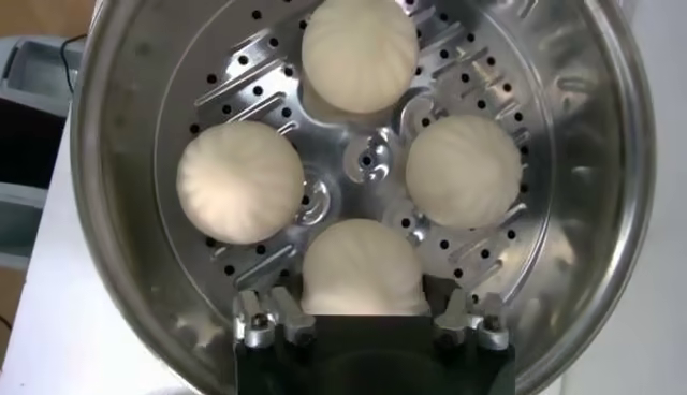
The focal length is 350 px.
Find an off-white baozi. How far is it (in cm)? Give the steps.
Pixel: (239, 176)
Edge pixels: (179, 198), (302, 167)
Span in the image = sqrt((302 - 179)^2 + (198 - 167)^2) = 127 px
True span: about 7.2 cm
Depth = focal length * true span / span in the image = 350 * 7.2 / 127 = 19.8 cm
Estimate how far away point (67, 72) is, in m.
0.90
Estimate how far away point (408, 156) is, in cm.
24.8
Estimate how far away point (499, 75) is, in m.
0.26
